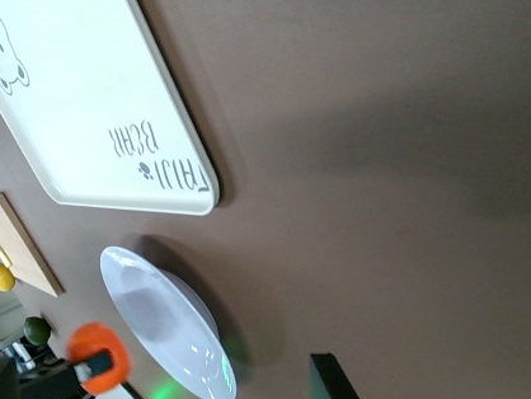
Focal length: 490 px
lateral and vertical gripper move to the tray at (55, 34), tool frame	Left: 116 millimeters and up: 160 millimeters.
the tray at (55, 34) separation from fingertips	365 millimeters.
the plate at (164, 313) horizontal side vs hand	Left.
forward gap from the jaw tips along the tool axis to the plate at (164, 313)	422 millimeters.
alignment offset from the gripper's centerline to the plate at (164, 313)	Left: 25 millimeters and down: 150 millimeters.
